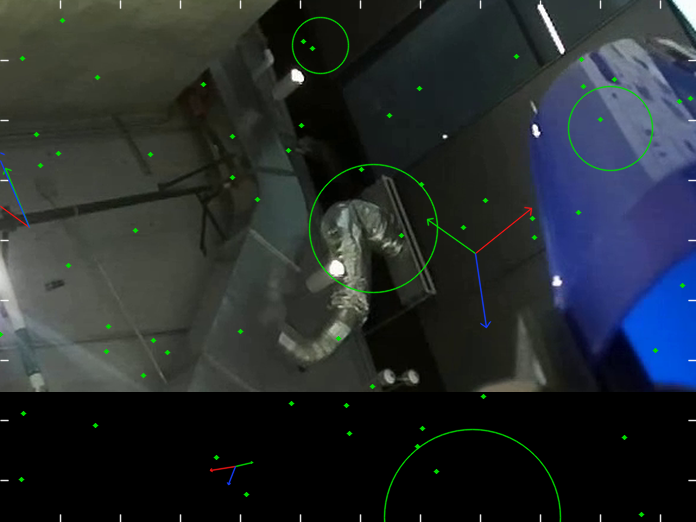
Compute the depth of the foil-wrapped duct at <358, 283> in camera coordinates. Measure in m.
5.33 m.
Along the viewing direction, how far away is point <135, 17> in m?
4.75 m.
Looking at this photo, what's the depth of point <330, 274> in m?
5.36 m.
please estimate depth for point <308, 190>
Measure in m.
5.67 m.
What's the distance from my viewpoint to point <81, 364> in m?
4.47 m.
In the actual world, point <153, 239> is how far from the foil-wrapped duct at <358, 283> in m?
1.23 m.
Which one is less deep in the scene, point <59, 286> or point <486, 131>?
Point <59, 286>.
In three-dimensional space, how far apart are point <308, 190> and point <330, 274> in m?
0.62 m.
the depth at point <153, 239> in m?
5.17 m.
